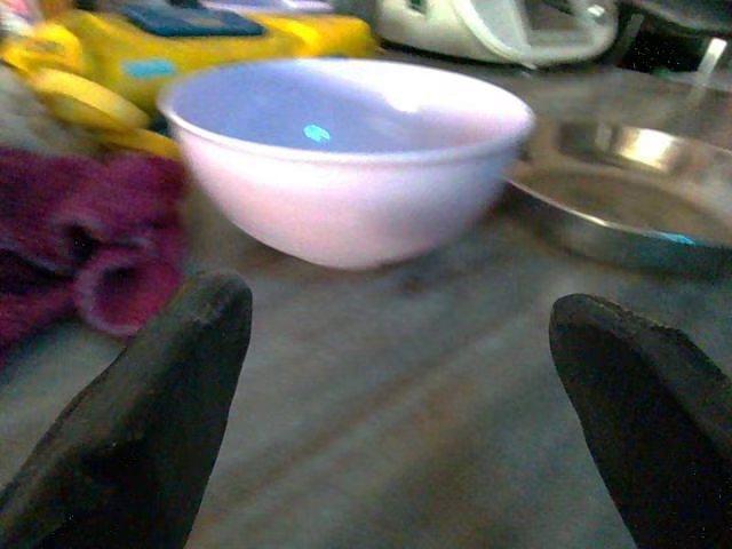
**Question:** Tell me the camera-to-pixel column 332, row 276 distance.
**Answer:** about 17.4 cm

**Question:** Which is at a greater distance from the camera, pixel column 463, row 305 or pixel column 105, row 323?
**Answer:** pixel column 463, row 305

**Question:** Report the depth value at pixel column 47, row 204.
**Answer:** about 16.7 cm

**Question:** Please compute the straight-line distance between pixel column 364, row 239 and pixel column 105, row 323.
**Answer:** about 8.7 cm

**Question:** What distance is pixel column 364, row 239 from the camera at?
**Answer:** about 16.3 cm

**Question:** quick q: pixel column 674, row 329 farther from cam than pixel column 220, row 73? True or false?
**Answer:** false

